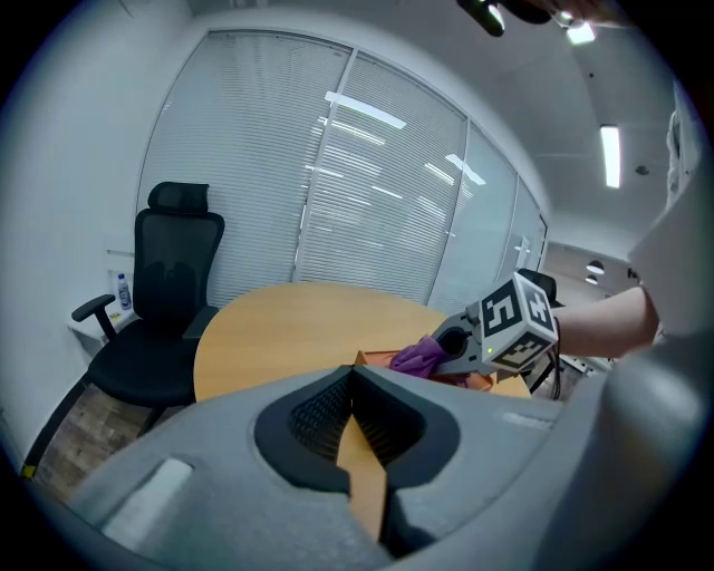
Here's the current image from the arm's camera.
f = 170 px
Between the surface at (304, 199) and the surface at (229, 419), what's the distance?
Answer: 1.042 m
Report the depth value at the surface at (398, 228).
Answer: 1.128 m
Tell me the distance from the camera to the surface at (293, 331).
Answer: 0.431 m
Can you estimate how far the surface at (293, 331) is from the surface at (216, 233)?
Answer: 0.689 m
